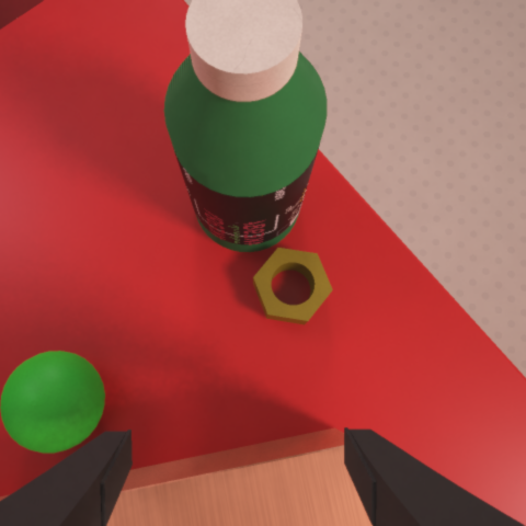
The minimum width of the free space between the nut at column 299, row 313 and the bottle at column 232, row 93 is 0.5 centimeters.
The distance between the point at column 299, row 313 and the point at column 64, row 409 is 10.8 centimeters.
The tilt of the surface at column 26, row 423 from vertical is 67 degrees.
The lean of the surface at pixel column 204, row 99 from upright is 28 degrees.
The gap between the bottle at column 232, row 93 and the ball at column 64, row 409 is 8.1 centimeters.
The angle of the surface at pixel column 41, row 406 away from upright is 81 degrees.
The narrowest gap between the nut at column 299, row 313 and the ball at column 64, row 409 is 8.0 centimeters.
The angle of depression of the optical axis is 77 degrees.
